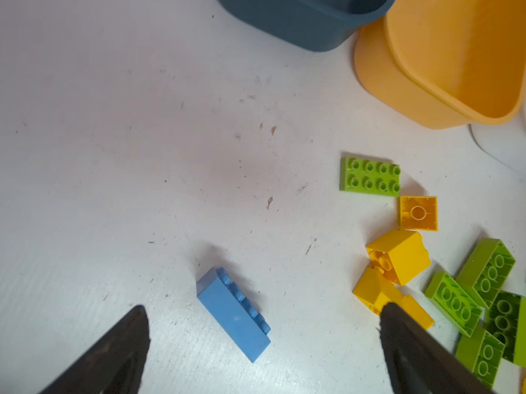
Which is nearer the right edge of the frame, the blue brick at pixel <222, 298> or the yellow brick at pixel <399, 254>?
the yellow brick
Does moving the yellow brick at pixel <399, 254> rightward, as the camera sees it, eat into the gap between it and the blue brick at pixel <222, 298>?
no
